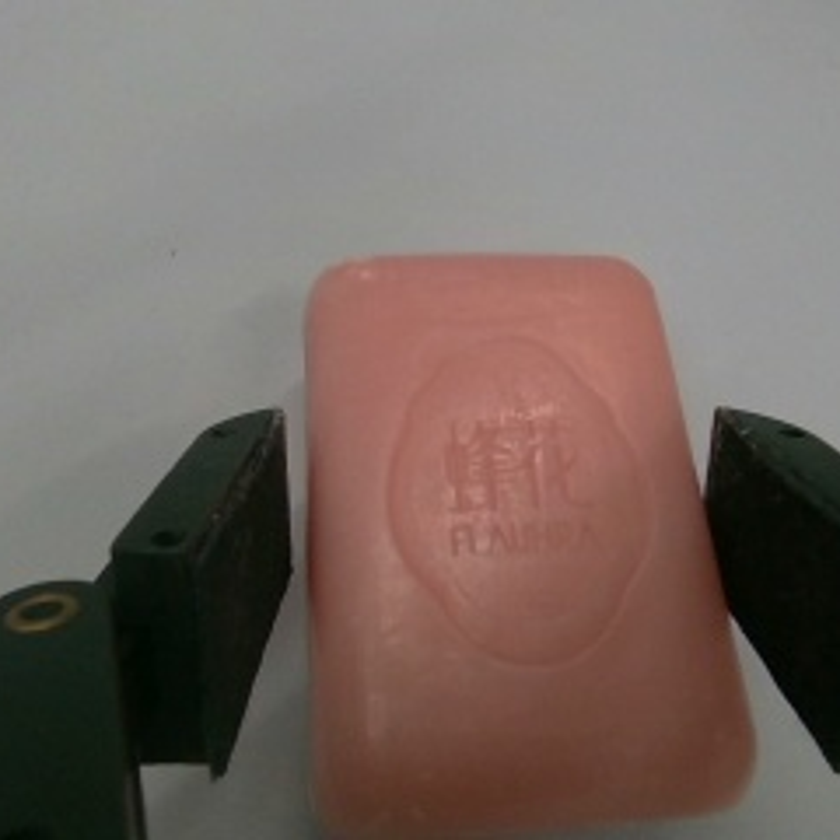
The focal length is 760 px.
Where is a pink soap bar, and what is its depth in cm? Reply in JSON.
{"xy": [533, 705], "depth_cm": 7.3}
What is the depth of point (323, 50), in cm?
16.2
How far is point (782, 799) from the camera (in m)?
0.109
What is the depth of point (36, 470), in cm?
12.0
